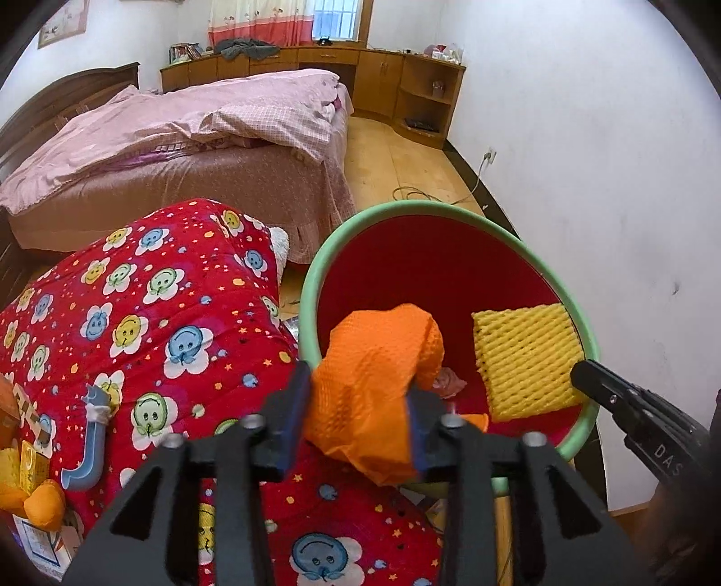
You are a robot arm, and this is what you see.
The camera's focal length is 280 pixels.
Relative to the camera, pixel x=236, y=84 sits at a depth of 123.2 centimeters.
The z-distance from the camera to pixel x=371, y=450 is 8.9 centimeters.
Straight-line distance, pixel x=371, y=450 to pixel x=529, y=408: 11.2 centimeters.
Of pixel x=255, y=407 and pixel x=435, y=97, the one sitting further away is pixel x=435, y=97.
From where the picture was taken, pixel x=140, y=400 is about 12.2 centimeters away.
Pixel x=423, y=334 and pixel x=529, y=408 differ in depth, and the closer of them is pixel x=423, y=334.
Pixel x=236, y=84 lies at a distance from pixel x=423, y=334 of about 192.9 centimeters.
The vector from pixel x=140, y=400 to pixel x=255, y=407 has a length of 7.9 centimeters.
